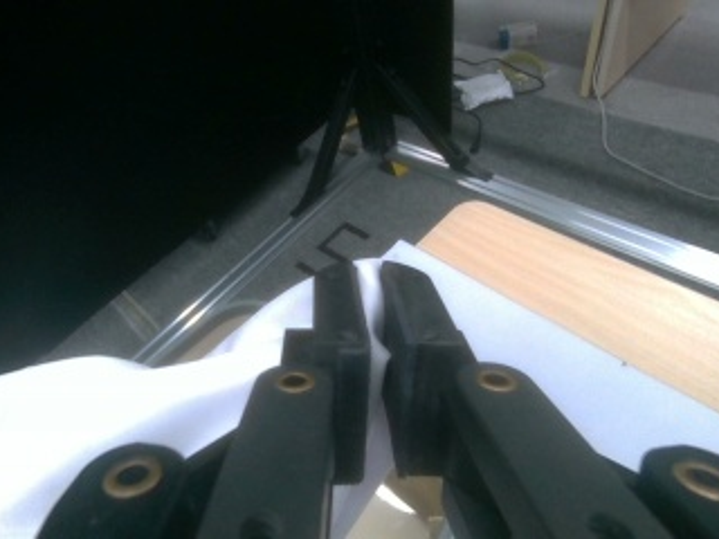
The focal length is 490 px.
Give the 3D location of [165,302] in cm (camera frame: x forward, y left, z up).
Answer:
(133.6, 54.8, -9.1)

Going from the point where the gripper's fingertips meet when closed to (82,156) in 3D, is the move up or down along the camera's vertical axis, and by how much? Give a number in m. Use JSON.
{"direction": "up", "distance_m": 0.252}

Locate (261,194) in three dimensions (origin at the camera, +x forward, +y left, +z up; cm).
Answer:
(156.3, 31.8, 24.4)

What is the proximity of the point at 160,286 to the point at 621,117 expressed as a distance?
1.445 meters

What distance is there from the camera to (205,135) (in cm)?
123.4

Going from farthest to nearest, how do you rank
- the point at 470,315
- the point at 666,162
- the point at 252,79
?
1. the point at 666,162
2. the point at 252,79
3. the point at 470,315

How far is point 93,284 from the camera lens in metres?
1.186

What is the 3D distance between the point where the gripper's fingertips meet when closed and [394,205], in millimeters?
1339

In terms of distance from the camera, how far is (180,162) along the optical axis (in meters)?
1.215

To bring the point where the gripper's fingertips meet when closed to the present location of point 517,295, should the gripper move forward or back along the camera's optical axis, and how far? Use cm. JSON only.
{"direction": "forward", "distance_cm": 30.4}

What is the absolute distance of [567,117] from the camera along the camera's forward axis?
5.066ft

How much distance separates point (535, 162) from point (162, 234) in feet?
3.512

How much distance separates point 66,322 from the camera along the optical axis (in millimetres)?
1178

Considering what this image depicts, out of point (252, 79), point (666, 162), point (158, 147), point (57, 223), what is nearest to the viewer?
point (57, 223)

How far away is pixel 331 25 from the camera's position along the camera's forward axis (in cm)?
135.3

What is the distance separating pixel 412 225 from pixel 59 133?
2.889 feet

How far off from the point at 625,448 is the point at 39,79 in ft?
3.459

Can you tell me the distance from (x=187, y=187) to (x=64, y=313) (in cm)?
44.3

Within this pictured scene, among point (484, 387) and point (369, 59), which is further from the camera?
point (369, 59)

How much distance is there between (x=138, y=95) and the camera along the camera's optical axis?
1.037 metres

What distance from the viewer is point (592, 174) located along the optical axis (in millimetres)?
1380

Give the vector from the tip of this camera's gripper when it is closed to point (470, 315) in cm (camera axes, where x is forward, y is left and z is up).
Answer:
(27.4, -8.5, -2.9)

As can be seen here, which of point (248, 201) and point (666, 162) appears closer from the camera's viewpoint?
point (666, 162)

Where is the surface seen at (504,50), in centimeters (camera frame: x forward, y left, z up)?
(183.2, -52.8, 80.6)

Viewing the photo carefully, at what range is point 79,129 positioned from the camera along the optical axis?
976mm

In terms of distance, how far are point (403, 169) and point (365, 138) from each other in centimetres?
16.1

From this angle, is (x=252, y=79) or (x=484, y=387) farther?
(x=252, y=79)
